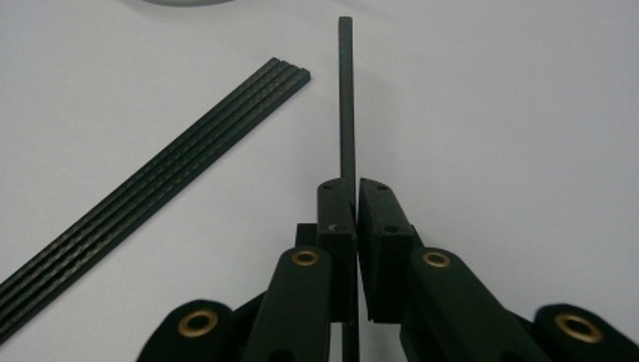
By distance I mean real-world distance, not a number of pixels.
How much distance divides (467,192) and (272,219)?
85 mm

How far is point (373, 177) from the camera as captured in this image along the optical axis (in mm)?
148

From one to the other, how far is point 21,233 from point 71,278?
0.040 metres

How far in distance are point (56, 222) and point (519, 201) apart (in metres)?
0.204

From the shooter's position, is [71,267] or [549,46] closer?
[71,267]

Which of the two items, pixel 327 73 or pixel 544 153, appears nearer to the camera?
pixel 544 153

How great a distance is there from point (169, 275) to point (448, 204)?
0.391 ft

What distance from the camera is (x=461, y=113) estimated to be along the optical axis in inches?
6.40

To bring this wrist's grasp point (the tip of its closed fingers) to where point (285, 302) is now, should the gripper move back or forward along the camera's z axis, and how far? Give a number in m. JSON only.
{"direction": "back", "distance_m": 0.055}

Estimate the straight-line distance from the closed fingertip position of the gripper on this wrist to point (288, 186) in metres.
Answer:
0.043

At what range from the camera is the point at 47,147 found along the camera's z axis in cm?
17.1

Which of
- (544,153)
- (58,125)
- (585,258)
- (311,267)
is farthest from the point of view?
(58,125)

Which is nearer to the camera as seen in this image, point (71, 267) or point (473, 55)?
point (71, 267)

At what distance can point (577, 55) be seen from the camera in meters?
0.178

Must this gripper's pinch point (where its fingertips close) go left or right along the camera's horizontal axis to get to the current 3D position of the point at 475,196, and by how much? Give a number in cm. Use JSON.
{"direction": "right", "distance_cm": 5.8}

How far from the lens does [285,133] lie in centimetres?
16.5

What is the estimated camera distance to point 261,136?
16.5 cm

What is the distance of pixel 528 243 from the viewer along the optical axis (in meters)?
0.128

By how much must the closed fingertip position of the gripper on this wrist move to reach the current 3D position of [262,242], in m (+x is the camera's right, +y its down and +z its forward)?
(-0.032, 0.019, 0.024)

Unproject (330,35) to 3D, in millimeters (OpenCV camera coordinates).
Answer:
(7, -89, 201)

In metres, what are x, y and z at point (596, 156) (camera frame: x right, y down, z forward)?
(0.124, -0.011, 0.145)

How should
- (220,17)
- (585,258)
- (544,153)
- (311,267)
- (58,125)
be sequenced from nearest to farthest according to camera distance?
(311,267), (585,258), (544,153), (58,125), (220,17)

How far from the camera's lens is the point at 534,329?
0.056 meters

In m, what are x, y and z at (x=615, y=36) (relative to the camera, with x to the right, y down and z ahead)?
(0.166, -0.080, 0.182)

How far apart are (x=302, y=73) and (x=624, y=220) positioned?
0.158 m

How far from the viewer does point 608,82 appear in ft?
0.545
